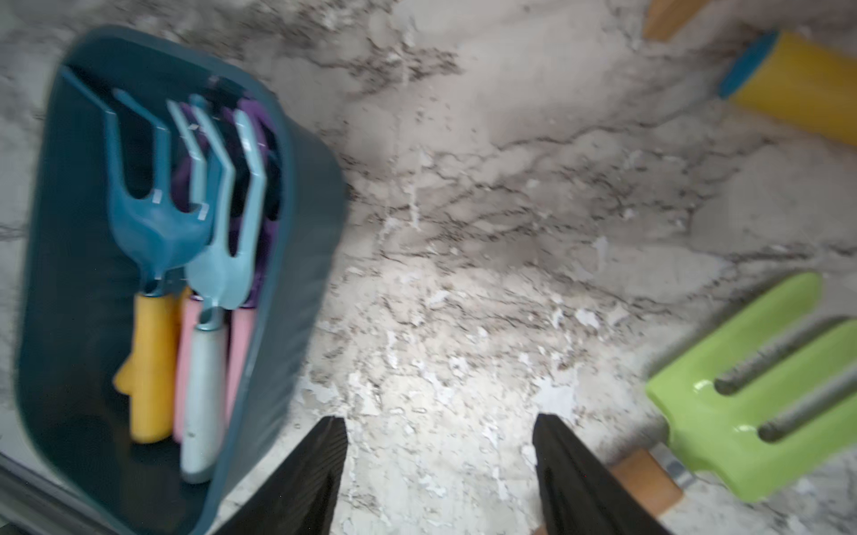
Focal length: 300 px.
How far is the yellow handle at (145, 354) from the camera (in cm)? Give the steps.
Actual size: about 8.7 cm
Edges: (140, 442), (149, 297)
Size in pixels = sqrt((149 - 140)^2 + (442 - 297)^2) = 145 px
Distance from the camera = focal length * actual size / size in pixels = 300 * 8.7 / 145 = 18.0 cm
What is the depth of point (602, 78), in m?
0.151
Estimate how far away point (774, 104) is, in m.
0.123
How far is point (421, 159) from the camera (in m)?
0.177
